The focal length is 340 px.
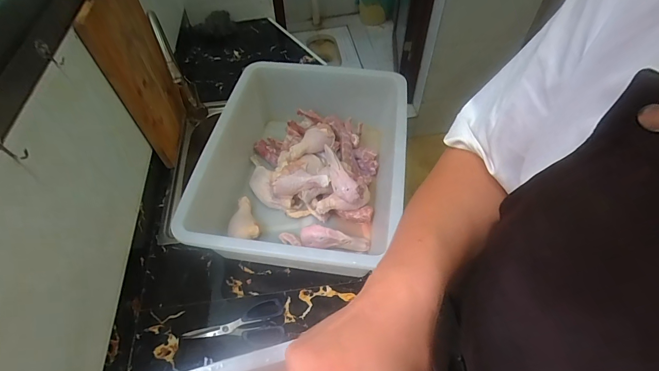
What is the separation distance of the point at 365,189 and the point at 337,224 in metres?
0.093

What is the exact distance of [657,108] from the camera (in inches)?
6.68

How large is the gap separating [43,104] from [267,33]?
865mm

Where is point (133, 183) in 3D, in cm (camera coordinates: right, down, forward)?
(-39.5, -0.4, 67.0)

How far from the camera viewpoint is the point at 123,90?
0.656m

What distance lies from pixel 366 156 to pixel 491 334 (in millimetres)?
555

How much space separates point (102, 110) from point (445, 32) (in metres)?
1.074

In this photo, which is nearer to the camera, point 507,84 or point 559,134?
point 559,134

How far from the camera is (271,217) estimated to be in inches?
28.86

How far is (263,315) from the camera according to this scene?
60.8cm

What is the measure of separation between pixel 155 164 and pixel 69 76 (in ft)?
0.922

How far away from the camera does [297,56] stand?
1.072 meters

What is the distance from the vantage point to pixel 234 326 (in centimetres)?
59.6

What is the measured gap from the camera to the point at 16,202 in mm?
385

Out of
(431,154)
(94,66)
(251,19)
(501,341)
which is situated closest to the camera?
(501,341)

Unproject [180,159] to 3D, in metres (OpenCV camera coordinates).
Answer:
(-0.386, -0.067, 0.870)

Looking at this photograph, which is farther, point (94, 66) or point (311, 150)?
point (311, 150)

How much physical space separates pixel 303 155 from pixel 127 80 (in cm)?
38.0

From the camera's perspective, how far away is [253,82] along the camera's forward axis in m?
0.761

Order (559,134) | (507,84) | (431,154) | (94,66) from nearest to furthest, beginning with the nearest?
(559,134) < (507,84) < (94,66) < (431,154)

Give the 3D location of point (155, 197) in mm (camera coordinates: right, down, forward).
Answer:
(-404, 28, 769)

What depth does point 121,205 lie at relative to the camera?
605 millimetres
